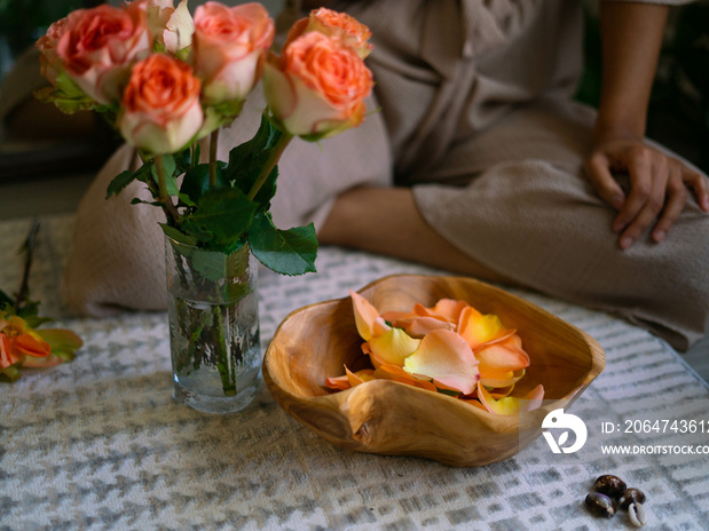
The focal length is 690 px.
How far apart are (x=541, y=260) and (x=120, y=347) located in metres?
0.57

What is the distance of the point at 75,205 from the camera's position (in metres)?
1.27

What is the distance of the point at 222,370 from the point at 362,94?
0.33 m

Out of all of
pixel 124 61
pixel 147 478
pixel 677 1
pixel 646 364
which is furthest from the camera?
pixel 677 1

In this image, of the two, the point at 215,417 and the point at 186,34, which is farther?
the point at 215,417

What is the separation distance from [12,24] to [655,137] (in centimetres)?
134

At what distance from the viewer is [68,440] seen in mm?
699

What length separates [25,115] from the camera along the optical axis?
1317mm

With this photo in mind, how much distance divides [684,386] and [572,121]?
51 cm

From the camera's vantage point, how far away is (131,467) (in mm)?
670

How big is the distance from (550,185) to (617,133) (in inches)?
6.4

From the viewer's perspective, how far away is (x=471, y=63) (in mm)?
1095

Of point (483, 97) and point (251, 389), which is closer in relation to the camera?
point (251, 389)

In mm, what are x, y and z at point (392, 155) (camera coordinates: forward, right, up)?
(1191, 65, 190)

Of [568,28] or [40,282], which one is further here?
[568,28]

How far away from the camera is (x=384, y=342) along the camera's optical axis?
67 centimetres

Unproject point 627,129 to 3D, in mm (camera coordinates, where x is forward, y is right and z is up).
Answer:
(1047, 409, 204)

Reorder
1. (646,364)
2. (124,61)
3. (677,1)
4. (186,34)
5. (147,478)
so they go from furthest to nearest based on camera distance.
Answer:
1. (677,1)
2. (646,364)
3. (147,478)
4. (186,34)
5. (124,61)

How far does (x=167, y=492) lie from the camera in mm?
644

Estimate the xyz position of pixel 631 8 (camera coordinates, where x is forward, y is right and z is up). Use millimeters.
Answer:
(1038, 412, 382)

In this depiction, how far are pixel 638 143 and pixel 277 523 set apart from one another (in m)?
0.73

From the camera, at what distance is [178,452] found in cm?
69

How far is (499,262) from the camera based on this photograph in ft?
3.25
